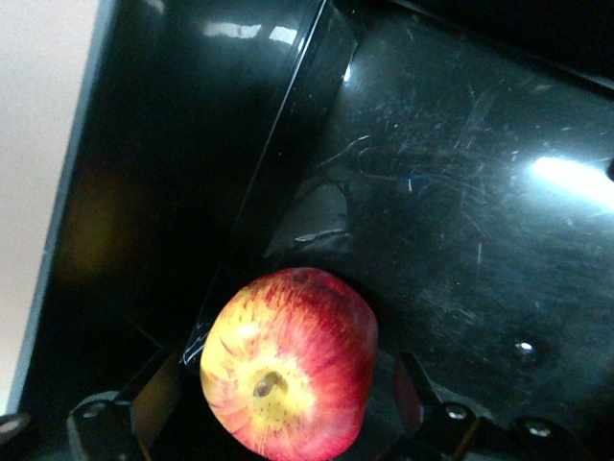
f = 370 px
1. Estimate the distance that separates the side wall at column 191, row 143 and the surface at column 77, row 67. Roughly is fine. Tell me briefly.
I'd say 13 centimetres.
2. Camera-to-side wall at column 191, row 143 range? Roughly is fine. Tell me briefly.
13 centimetres from the camera.
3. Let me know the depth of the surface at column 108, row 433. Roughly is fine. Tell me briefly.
9 centimetres from the camera.
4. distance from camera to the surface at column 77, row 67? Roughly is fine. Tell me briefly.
It's 21 centimetres away.
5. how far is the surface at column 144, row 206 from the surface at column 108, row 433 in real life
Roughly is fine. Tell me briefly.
Around 7 centimetres, point to point.
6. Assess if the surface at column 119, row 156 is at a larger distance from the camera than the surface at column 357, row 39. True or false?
False
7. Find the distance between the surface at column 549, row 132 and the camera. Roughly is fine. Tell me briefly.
Around 15 centimetres.
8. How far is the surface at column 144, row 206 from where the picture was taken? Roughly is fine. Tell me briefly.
Maybe 12 centimetres.
